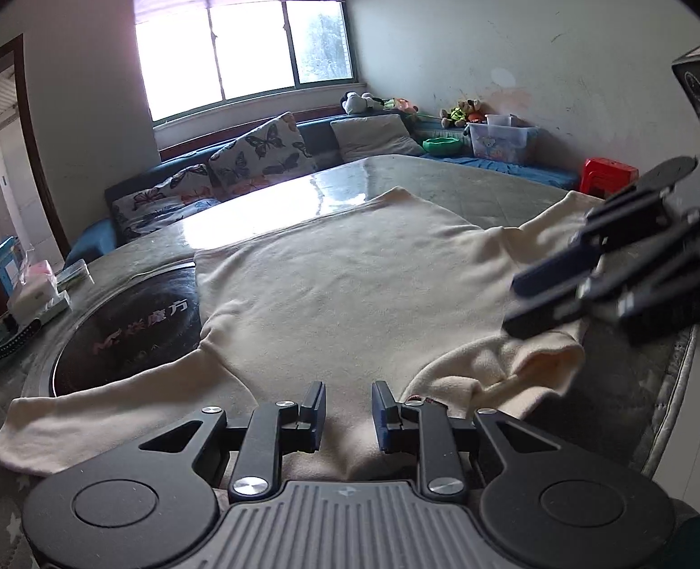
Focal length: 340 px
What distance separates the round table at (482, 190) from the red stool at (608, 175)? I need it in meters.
1.381 m

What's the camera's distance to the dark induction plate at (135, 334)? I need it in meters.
0.264 m

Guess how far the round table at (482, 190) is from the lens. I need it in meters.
0.461 m

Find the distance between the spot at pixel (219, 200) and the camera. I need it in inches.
71.8 in

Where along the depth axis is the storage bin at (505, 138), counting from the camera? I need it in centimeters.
175.5 cm

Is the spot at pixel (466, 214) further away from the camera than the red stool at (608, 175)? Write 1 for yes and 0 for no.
0

